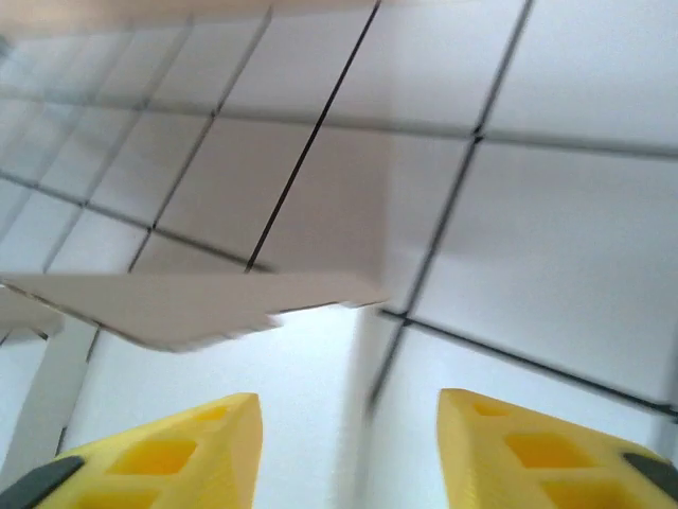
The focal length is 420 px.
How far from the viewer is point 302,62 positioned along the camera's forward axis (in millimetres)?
296

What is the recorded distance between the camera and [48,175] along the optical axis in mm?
399

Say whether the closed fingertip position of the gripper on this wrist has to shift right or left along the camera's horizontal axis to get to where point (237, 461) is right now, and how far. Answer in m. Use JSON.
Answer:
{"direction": "left", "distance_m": 0.021}

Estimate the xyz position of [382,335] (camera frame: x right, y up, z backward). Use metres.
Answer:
(0.020, -0.035, -0.193)

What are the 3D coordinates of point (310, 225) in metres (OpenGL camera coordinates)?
(-0.016, 0.019, -0.236)

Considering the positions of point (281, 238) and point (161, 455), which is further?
point (281, 238)

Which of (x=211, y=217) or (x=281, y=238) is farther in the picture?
(x=211, y=217)

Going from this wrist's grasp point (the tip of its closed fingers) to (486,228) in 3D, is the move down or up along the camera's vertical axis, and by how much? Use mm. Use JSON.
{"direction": "up", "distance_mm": 48}

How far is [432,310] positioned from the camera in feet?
0.616

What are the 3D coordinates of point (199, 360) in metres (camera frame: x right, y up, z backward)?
(-0.078, -0.057, -0.234)

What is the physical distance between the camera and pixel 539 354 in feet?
0.533

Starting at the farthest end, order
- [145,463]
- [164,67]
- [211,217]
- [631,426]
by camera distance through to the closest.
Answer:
1. [164,67]
2. [211,217]
3. [631,426]
4. [145,463]

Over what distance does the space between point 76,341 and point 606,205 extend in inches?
12.70

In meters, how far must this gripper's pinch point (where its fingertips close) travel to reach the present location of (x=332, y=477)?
0.104

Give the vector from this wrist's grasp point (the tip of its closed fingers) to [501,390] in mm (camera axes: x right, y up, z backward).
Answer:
(62, -17, -70)

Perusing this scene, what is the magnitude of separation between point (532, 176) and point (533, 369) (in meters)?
0.087

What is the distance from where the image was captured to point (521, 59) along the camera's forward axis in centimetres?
21.8

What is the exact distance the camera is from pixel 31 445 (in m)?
0.265

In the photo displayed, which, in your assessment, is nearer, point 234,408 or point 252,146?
point 234,408

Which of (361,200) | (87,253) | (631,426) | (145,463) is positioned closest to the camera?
(145,463)

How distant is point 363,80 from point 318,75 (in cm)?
3.8

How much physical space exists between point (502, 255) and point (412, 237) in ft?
0.142

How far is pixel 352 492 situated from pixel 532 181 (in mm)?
157

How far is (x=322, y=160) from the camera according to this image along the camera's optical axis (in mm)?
252

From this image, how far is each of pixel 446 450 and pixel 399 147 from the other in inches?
6.85

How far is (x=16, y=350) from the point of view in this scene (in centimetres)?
31.1

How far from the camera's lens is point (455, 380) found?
0.172 m
